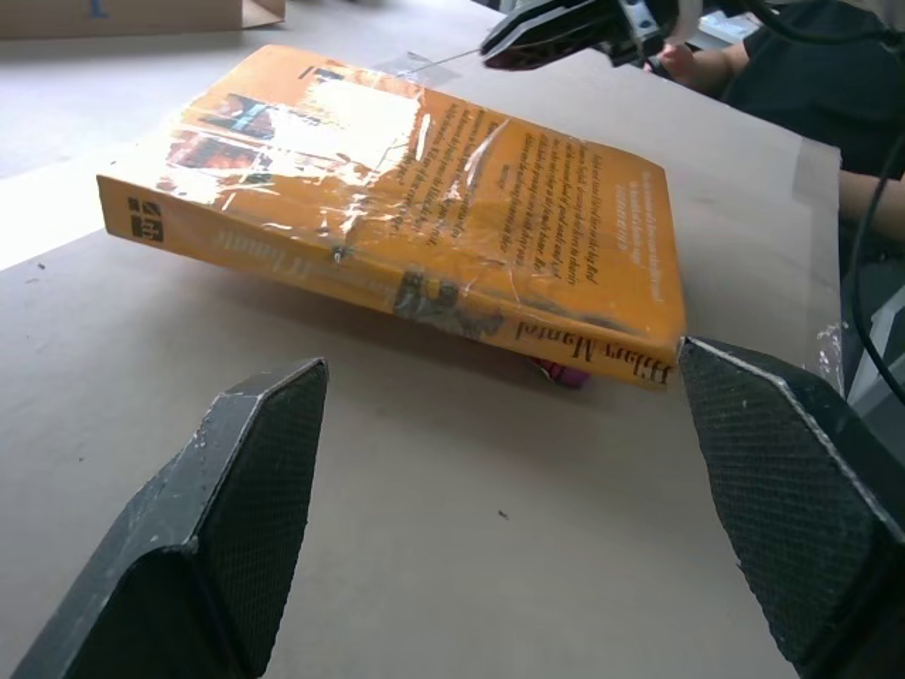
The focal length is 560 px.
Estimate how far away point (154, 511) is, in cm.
6.0
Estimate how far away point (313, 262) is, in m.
0.192
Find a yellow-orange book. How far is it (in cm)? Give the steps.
Position in the image: (362, 187)
Edge pixels: (166, 130), (679, 279)
Size in pixels = √((679 - 166)² + (279 - 130)²) = 534 px
True size ≈ 21.1 cm
Distance from the camera = focal length × true size / size in pixels = 560 × 21.1 / 534 = 22.1 cm
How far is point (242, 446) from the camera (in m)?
0.067
